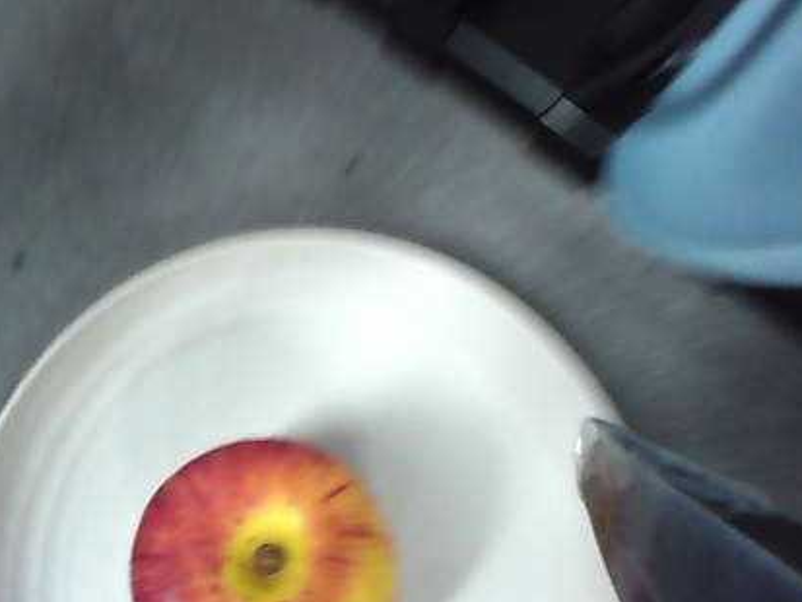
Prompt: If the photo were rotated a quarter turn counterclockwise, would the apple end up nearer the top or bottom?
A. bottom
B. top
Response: A

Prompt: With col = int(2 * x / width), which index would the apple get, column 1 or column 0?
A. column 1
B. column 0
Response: B

